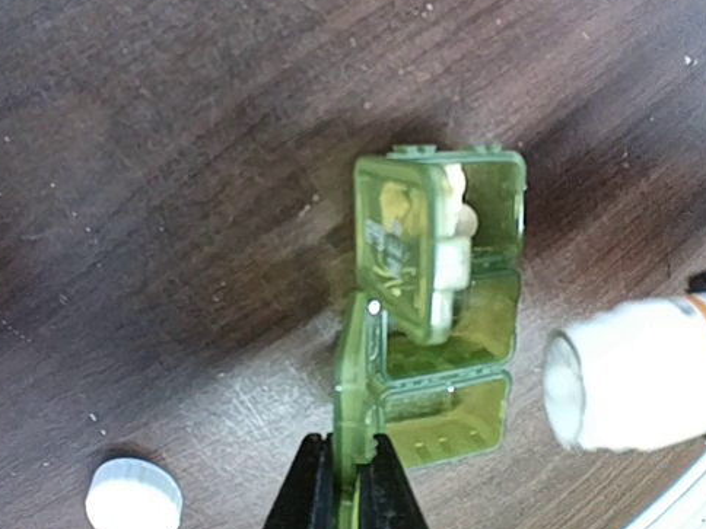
[request] How far do the arm's fingertips sit from the white cap seen at <134, 500> in centimeters? Just the number.
[reply] 7.6
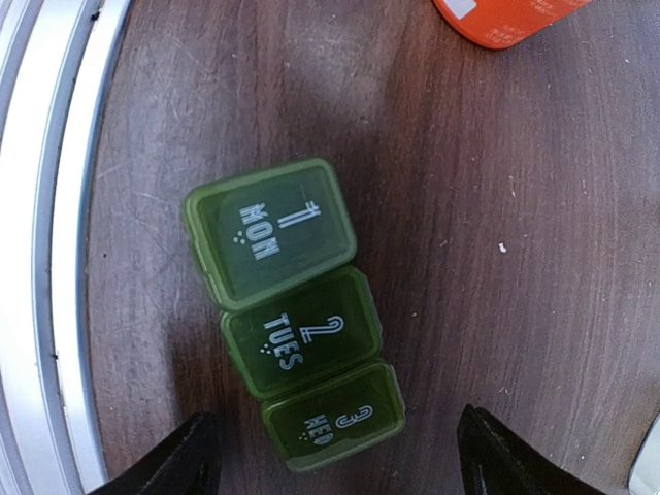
[request] How far do the arm's fingertips sit from the green pill box seen at <271, 229> in centimeters? Just the number.
[reply] 6.2
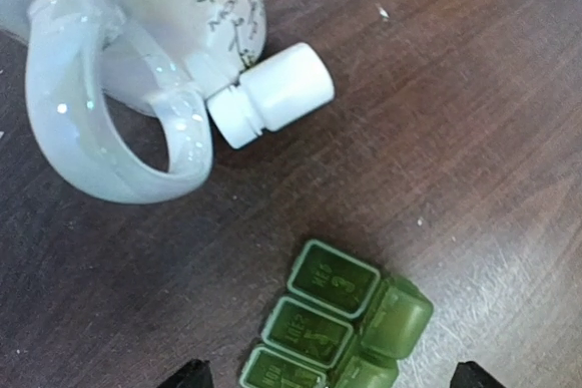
[request] How far do the arm's fingertips sit from the cream mug seen at <165, 33> in centimeters? Just the number.
[reply] 11.5
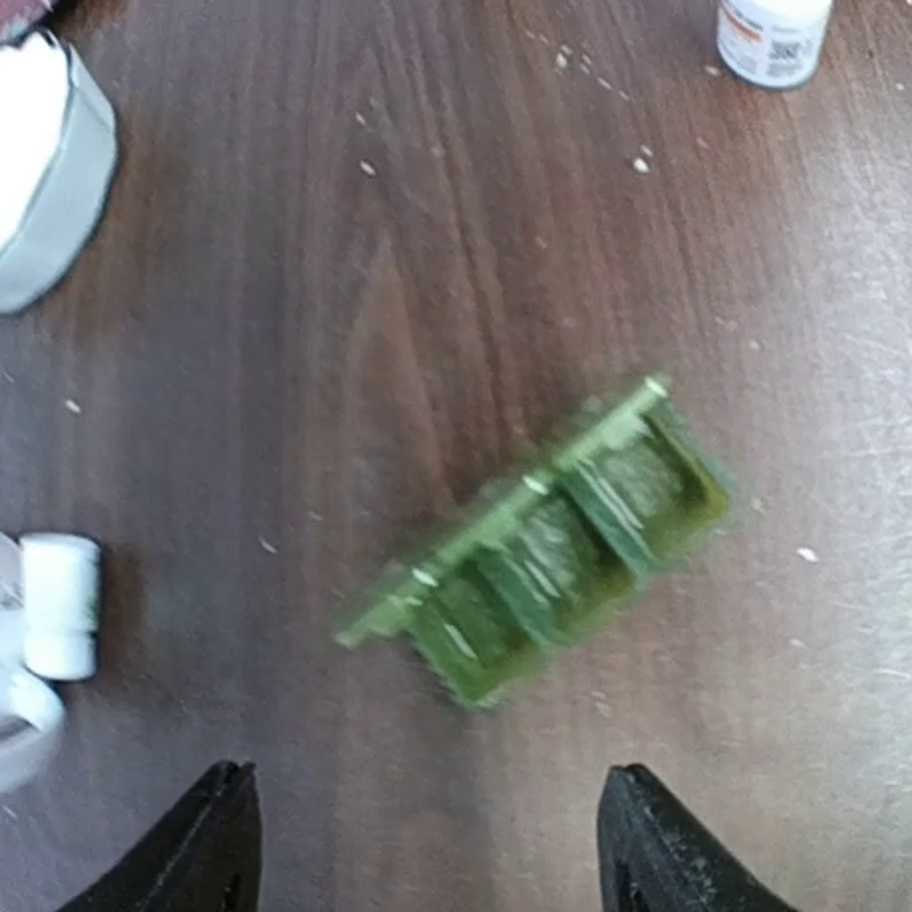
[request] How far do the arm's fingertips sit from the white scalloped bowl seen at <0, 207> in centimeters? Just the number.
[reply] 26.0
